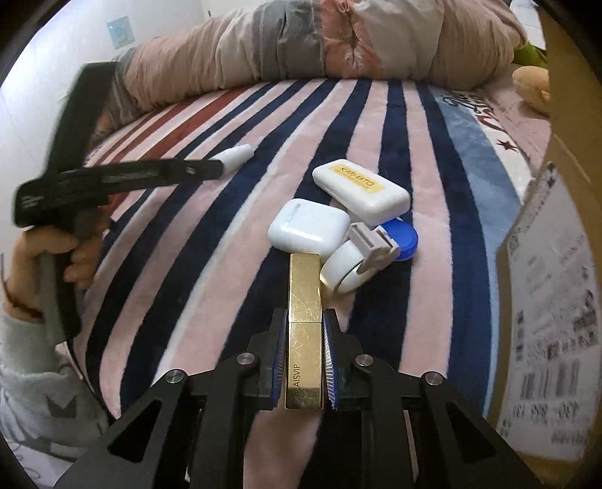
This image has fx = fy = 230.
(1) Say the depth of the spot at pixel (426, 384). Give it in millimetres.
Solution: 62mm
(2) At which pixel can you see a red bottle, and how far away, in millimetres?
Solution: Can't see any red bottle
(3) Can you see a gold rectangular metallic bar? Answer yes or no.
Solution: Yes
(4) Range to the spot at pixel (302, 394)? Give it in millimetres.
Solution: 91mm
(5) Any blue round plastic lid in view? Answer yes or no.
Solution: Yes
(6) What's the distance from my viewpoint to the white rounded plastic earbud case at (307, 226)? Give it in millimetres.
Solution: 148mm
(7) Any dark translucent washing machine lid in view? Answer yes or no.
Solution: No
